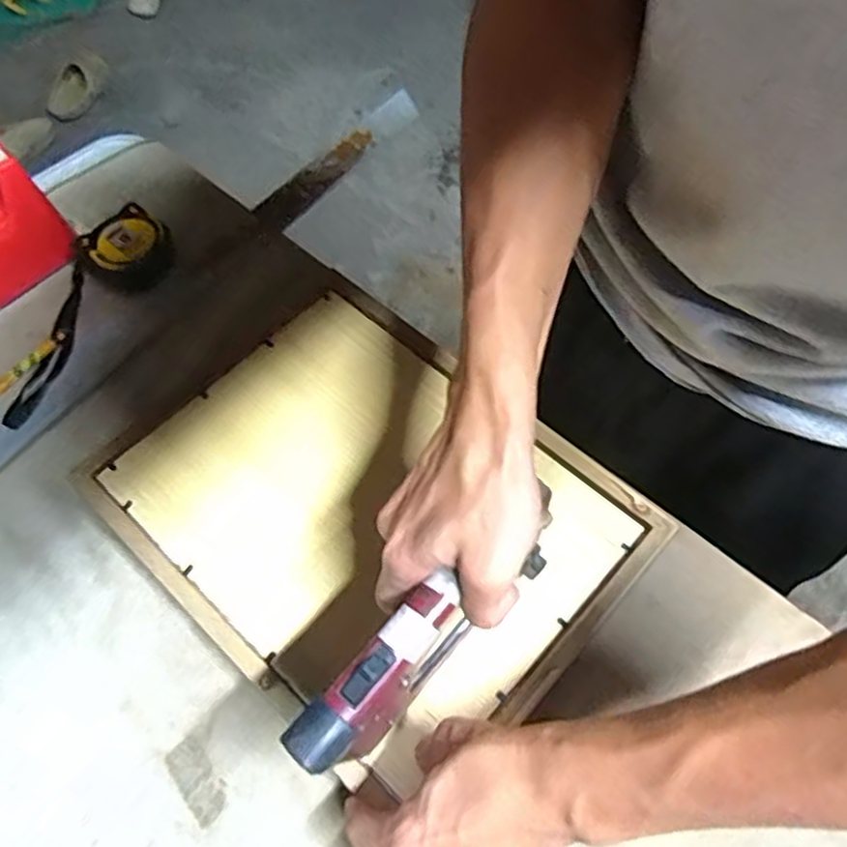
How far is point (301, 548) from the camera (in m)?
0.48
